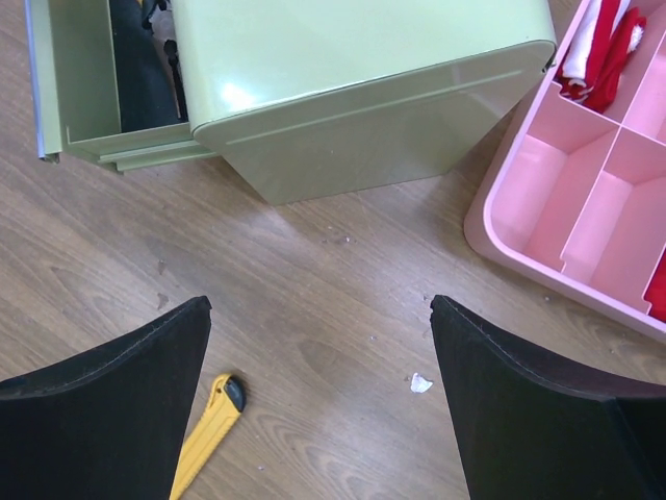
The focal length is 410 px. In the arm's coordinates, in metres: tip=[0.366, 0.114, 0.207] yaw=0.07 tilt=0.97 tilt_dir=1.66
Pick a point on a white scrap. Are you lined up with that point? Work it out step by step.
White scrap: at (419, 384)
Where the gripper would land, going straight down: (333, 297)
Error right in the picture ≈ 0.069 m
Error up in the picture ≈ -0.071 m
Picture right, in the arm's axes = (cos(yaw), sin(yaw)) = (cos(0.07), sin(0.07)) = (0.998, 0.070)
Picture up, in the arm's axes = (-sin(yaw), cos(yaw)) = (-0.070, 0.998)
Move = error right · picture right + error up · picture up = 0.069 · (0.998, 0.070) + (-0.071) · (-0.070, 0.998) = (0.074, -0.066) m
Goal = tip + move = (0.366, 0.114) + (0.074, -0.066) = (0.440, 0.048) m
Length of the move = √(0.074² + (-0.066)²) = 0.099 m
Lined up (within 0.02 m)? 0.099 ≥ 0.02, so no
